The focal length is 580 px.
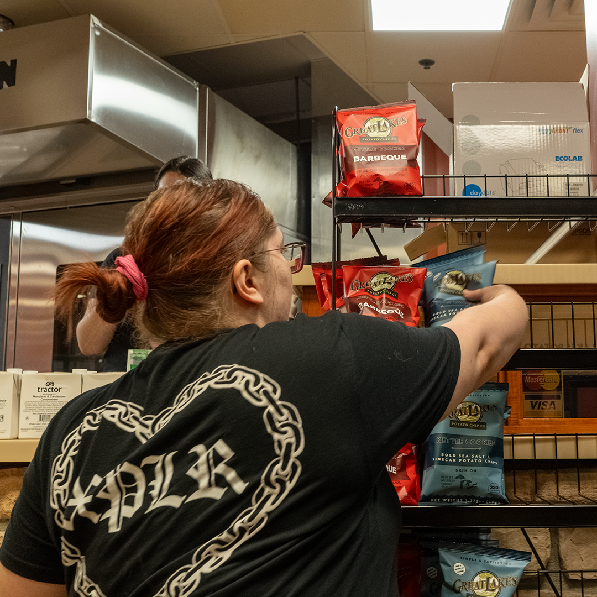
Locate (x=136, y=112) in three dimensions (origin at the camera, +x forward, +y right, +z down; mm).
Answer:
(2631, -731, -838)

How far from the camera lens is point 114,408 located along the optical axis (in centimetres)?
79

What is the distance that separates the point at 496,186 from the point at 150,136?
1878 mm

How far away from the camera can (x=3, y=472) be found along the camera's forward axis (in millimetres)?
1646

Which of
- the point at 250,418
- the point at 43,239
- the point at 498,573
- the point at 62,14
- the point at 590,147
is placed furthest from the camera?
the point at 43,239

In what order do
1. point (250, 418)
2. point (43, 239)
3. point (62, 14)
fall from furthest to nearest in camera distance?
point (43, 239) → point (62, 14) → point (250, 418)

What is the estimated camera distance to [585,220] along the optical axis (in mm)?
1262

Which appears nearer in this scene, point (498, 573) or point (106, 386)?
point (106, 386)

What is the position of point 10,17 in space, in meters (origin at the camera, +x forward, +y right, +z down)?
(2.72, -1.34, -1.31)

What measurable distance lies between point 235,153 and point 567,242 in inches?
85.7

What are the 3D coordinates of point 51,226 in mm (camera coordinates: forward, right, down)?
(3258, -1380, -399)

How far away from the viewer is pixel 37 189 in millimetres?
3229

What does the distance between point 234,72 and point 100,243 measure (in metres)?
1.25

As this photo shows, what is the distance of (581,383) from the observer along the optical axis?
1458 millimetres

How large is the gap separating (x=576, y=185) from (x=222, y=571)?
1.08m

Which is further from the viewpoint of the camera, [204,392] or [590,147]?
[590,147]

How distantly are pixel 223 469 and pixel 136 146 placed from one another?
2218 millimetres

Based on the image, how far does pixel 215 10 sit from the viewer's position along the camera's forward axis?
8.80 feet

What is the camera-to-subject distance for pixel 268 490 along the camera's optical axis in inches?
28.1

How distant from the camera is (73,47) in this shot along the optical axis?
2.45 metres

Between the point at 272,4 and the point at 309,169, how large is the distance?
1.27 metres

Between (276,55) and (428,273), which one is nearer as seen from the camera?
(428,273)

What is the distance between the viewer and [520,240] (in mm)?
1472
